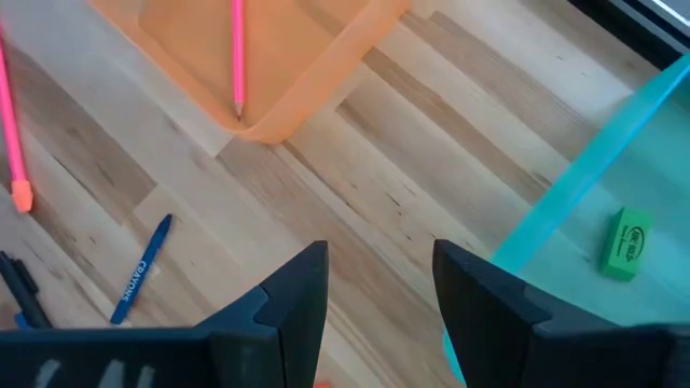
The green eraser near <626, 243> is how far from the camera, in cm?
23.9 cm

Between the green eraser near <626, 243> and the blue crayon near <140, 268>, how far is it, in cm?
35.1 cm

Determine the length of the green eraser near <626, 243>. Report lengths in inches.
2.0 in

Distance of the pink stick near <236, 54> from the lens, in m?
0.270 m

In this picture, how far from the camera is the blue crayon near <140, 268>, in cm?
26.1 cm

